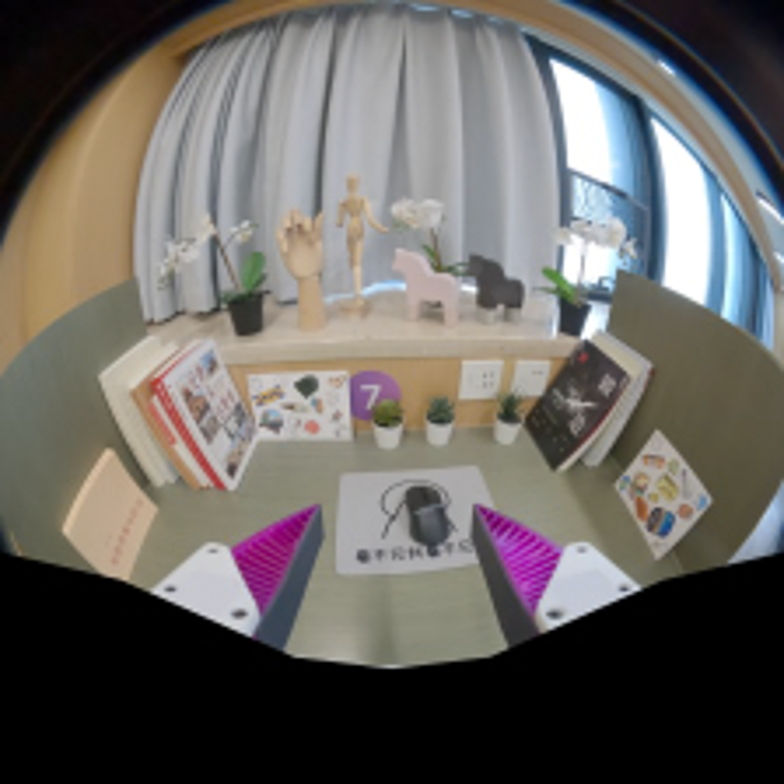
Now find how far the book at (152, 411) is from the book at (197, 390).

94mm

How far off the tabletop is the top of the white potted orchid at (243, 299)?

432mm

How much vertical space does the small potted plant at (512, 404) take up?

100mm

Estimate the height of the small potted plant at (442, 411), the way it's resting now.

96mm

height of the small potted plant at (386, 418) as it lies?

91mm

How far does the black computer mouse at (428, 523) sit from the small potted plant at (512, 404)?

302mm

